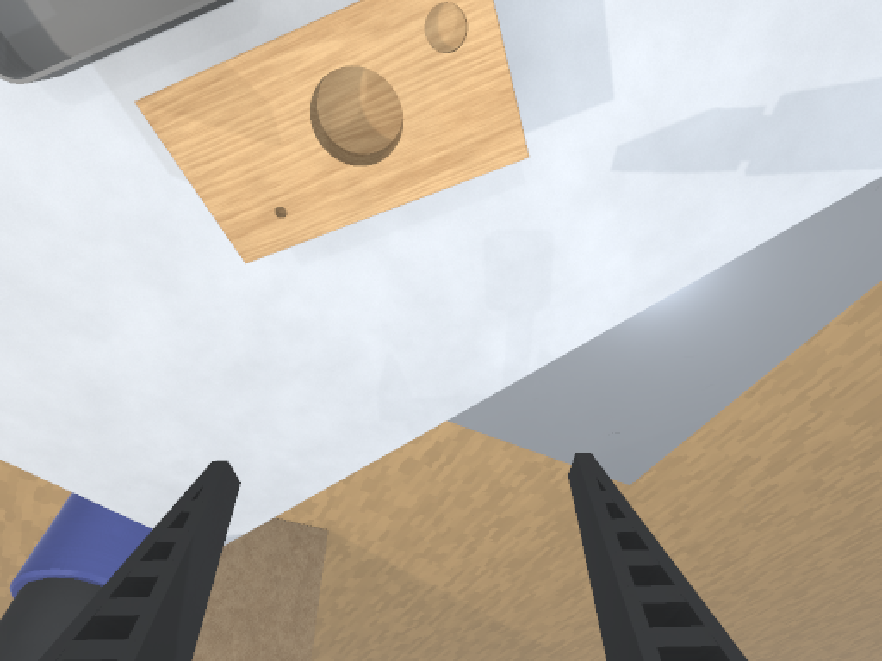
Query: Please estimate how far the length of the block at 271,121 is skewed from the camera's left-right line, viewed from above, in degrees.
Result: 19°
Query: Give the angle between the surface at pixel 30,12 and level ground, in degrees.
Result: 0°
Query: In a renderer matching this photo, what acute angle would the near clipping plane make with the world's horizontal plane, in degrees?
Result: 36°
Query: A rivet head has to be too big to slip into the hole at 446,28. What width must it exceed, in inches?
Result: 0.6 inches
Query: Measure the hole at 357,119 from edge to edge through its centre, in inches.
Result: 1.3 inches
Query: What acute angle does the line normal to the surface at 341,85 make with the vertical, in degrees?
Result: 0°
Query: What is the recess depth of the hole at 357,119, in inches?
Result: 0.7 inches
